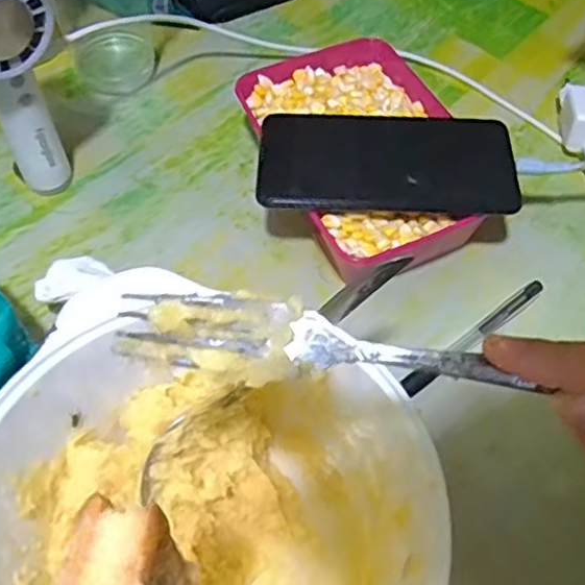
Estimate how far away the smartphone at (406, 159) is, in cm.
41.2
